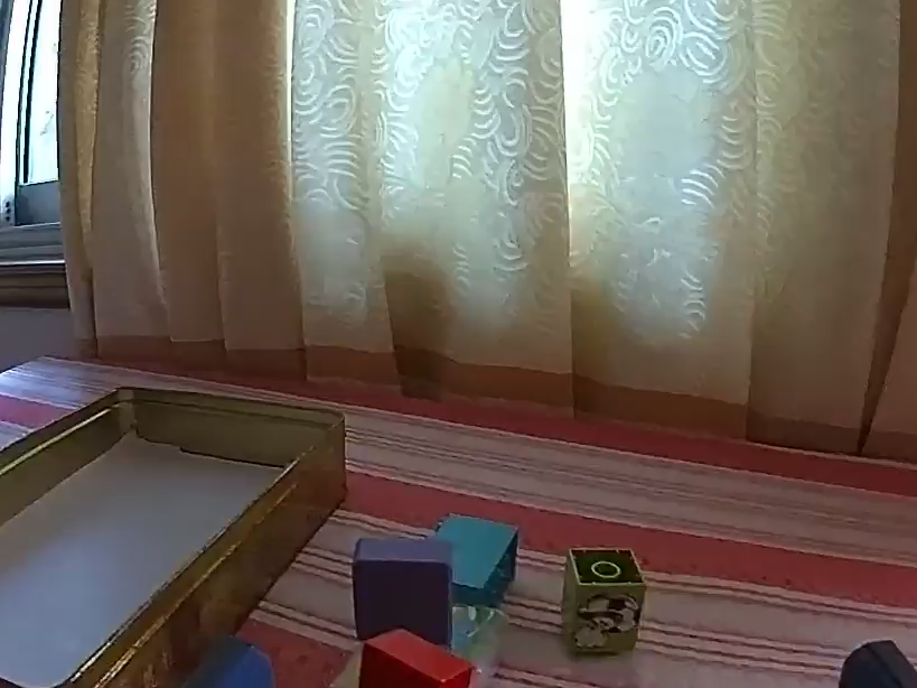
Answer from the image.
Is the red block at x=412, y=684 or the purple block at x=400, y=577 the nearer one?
I'd say the red block.
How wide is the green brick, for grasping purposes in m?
My estimate is 0.035 metres.
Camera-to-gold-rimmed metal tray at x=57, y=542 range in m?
I'd estimate 0.324 metres.
